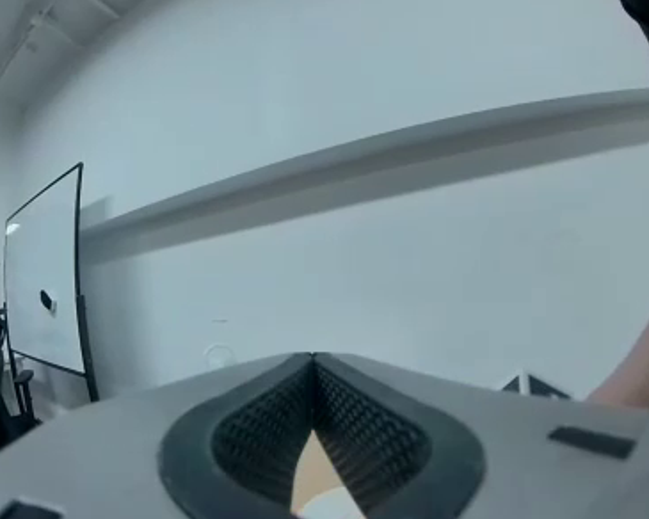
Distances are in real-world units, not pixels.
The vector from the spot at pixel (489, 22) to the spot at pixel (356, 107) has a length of 57.1 centimetres.
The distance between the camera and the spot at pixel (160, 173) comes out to 90.7 centimetres.
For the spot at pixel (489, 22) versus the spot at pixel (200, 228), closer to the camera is the spot at pixel (489, 22).
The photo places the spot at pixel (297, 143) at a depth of 76.4 centimetres.
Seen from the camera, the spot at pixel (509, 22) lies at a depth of 58.7 centimetres.
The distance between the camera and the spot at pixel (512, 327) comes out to 75.1 centimetres.
